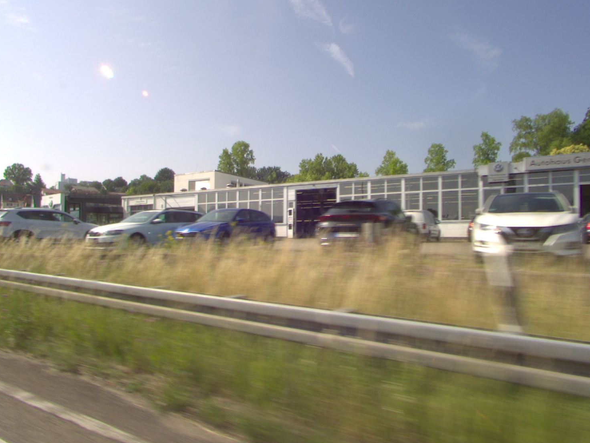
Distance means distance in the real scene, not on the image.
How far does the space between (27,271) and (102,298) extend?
9.99 ft

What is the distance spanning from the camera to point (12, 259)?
24.6ft

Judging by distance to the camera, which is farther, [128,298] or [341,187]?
[341,187]

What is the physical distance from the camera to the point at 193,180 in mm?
63469

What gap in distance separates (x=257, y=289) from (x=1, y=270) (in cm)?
525

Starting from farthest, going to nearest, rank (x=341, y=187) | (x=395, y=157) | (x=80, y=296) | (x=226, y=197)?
(x=395, y=157)
(x=226, y=197)
(x=341, y=187)
(x=80, y=296)

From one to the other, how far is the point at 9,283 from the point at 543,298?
7.27 metres

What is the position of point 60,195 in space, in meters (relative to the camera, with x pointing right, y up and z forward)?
(-24.65, 2.61, 40.77)

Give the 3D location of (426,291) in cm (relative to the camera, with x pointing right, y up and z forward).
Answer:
(140, -72, 421)

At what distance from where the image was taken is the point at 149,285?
212 inches

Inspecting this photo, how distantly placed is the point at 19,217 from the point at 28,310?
11160 millimetres

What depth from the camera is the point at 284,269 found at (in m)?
5.59

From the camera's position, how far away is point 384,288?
443cm

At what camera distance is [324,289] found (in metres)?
5.22

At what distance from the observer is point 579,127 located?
74.5 meters

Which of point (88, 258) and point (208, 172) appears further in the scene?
point (208, 172)

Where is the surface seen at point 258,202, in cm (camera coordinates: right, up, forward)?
(-357, 178, 3818)

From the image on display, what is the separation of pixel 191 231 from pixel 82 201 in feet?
122

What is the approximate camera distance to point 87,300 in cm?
452

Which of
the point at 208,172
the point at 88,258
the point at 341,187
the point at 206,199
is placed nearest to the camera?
the point at 88,258

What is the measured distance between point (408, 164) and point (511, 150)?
21.8m

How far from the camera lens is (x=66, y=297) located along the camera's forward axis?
5.51m

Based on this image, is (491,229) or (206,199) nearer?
(491,229)
